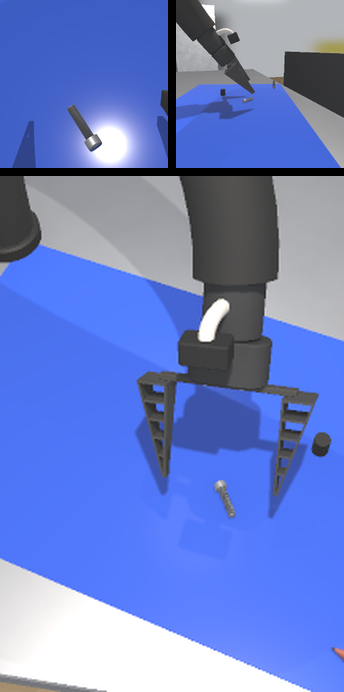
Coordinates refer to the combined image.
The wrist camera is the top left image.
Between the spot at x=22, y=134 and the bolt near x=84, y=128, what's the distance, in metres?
My estimate is 0.058 m.
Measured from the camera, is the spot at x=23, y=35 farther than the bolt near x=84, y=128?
yes
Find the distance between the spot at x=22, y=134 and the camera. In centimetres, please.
19.3 cm or so.
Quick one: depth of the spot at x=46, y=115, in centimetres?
The camera is 19.6 cm from the spot at x=46, y=115.
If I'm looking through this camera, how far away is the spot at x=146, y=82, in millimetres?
Close to 192 mm.
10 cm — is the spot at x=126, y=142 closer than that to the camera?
no
